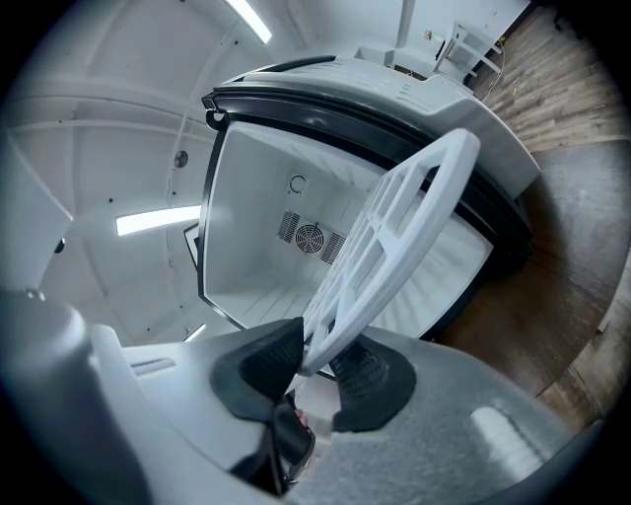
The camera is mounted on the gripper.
What's the depth to the surface at (408, 264)? (in mm) Leave out the unit. -> 53
Is the surface at (299, 128) set back farther from the camera than the surface at (189, 244)? Write 1 for yes and 0 for no. -> 0
depth check: the surface at (285, 143) vs the surface at (206, 328), which is farther -> surface at (206, 328)
